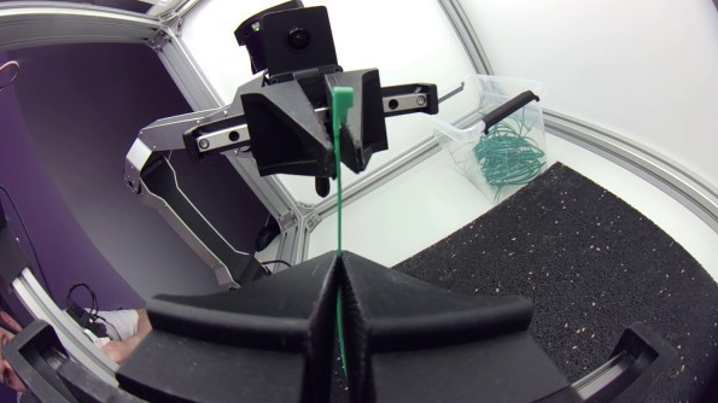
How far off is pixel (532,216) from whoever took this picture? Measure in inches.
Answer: 14.9 inches
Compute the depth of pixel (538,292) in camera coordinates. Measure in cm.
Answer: 28.1 centimeters
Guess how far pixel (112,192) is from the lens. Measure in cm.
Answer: 105.2 centimeters
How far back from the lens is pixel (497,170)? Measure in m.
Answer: 0.441 meters
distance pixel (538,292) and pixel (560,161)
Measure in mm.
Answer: 298 millimeters
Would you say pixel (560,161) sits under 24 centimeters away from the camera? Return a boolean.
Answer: false
